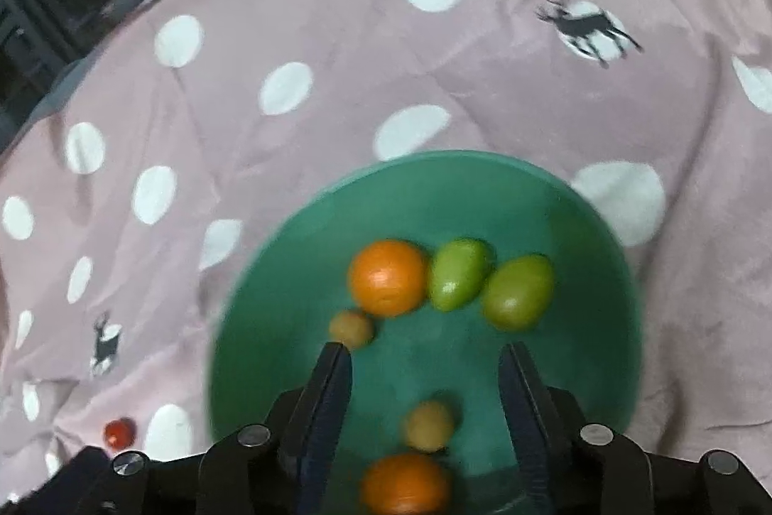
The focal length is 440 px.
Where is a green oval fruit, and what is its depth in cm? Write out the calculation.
Position in the image: (519, 293)
Opposite edges: (490, 322), (549, 262)
Size in the image = √((549 − 490)² + (322 − 262)²) = 84 px
Physical size ≈ 4.4 cm
Depth = focal length × physical size / size in the image = 440 × 4.4 / 84 = 23.0 cm
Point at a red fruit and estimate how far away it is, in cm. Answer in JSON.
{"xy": [120, 430], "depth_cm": 28.1}
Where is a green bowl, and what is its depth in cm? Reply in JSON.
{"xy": [428, 199], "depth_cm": 24.5}
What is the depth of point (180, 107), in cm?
44.6
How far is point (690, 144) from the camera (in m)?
0.268
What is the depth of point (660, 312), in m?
0.210
